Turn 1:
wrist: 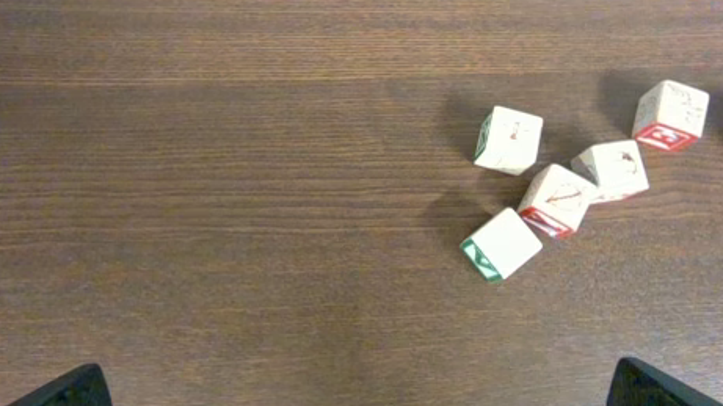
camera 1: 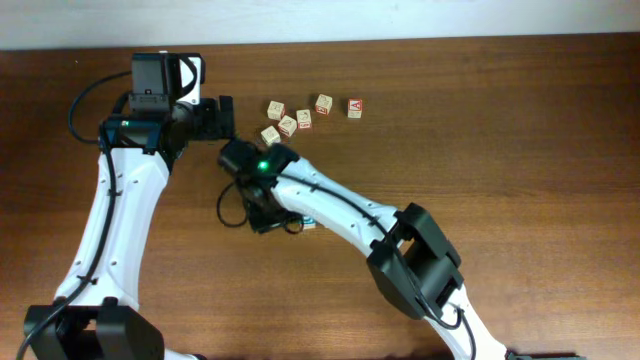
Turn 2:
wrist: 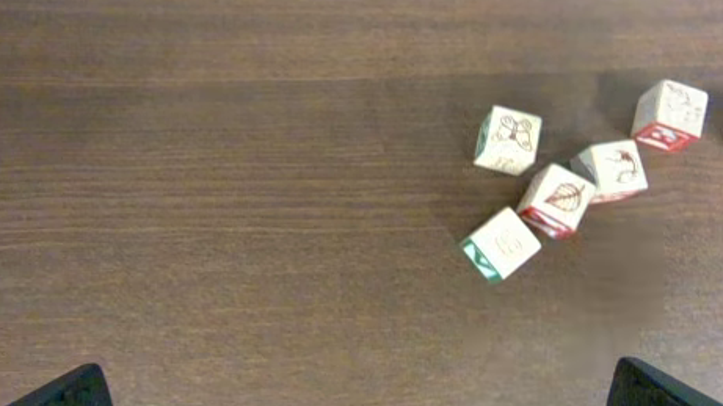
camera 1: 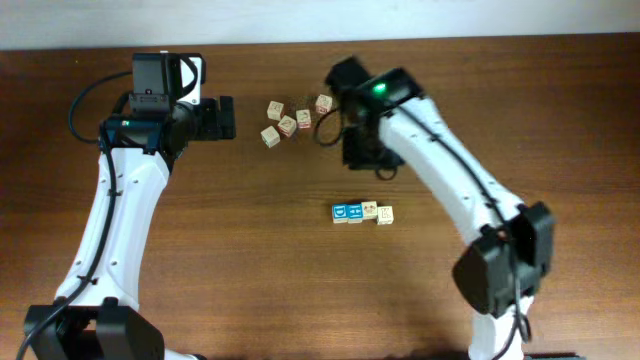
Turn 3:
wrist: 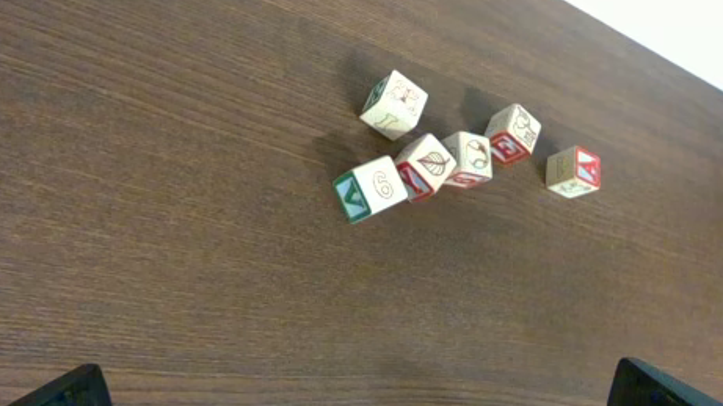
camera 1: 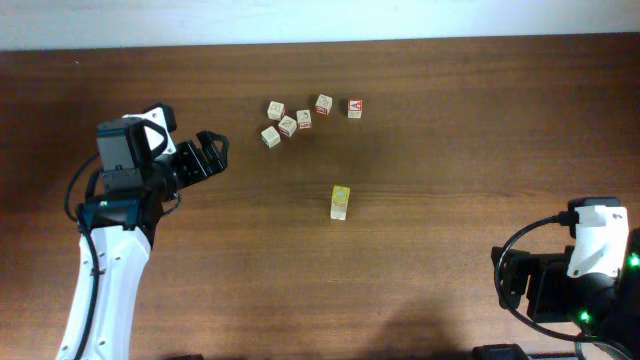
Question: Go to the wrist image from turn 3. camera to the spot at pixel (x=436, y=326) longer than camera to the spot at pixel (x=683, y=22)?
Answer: No

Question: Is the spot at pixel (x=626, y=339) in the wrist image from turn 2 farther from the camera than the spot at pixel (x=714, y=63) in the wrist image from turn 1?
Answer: No

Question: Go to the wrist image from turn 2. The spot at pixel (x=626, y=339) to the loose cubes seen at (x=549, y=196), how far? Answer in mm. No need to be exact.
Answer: 103 mm

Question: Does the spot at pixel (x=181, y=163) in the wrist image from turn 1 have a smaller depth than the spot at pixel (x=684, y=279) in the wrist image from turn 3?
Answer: Yes

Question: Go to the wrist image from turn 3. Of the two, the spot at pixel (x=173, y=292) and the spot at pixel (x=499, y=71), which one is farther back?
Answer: The spot at pixel (x=499, y=71)

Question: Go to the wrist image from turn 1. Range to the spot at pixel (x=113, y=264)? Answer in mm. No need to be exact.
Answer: 309 mm

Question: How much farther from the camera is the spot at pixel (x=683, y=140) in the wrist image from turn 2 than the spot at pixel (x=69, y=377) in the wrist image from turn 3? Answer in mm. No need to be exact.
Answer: 237 mm

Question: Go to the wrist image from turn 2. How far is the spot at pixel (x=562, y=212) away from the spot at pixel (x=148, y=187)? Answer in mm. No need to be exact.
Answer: 254 mm

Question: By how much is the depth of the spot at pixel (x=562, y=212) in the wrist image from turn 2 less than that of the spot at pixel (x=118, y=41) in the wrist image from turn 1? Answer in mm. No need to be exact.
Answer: 51 mm

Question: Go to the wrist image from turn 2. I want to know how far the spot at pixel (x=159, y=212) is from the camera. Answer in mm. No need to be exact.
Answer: 318 mm

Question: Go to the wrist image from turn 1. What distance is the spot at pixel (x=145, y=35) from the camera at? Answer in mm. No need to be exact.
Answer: 348 mm

